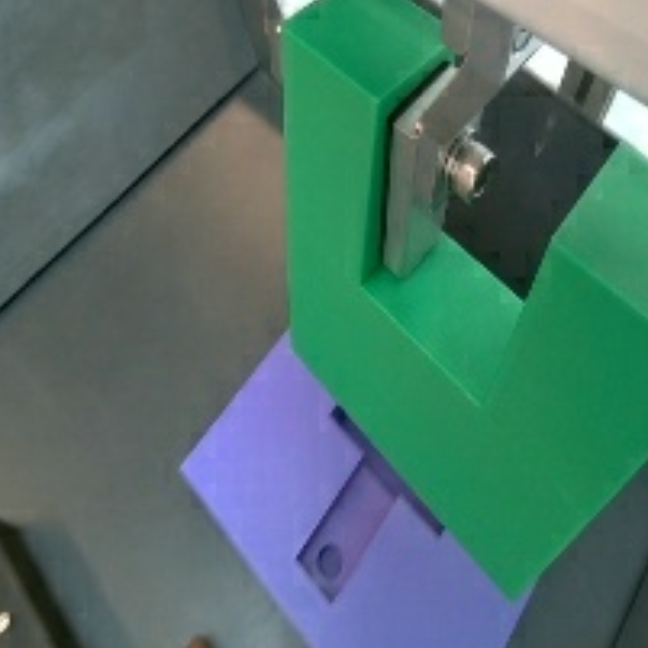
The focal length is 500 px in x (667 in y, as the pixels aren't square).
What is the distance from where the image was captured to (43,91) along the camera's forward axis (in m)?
0.487

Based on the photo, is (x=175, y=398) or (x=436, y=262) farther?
(x=175, y=398)

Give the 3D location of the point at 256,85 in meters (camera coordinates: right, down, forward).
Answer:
(-0.079, -0.210, 0.584)

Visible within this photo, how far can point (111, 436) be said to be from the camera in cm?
44.3

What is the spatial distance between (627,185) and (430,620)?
0.294m

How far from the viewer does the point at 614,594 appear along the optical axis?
1.269 feet

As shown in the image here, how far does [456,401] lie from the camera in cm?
13.7

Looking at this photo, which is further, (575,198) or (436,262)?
(575,198)

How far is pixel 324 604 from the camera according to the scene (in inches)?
13.46

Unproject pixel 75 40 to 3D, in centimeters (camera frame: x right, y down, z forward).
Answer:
(-24.7, -21.2, 49.7)

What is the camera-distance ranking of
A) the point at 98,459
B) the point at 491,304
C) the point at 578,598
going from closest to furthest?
1. the point at 491,304
2. the point at 578,598
3. the point at 98,459

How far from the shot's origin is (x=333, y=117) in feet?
0.397

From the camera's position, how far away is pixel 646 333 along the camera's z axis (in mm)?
86

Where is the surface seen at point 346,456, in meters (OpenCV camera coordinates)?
(0.017, 0.074, 0.377)

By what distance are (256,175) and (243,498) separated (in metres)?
0.273

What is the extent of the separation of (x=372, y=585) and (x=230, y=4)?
1.592ft

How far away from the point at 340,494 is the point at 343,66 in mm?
306

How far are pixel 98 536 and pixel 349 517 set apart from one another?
20.6 cm

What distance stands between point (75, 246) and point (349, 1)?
0.466 m

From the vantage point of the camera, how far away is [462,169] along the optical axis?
0.113 meters

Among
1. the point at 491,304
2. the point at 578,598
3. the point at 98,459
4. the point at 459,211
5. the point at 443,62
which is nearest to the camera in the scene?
the point at 443,62

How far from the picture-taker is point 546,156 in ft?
1.300

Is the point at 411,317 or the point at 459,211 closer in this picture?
the point at 411,317
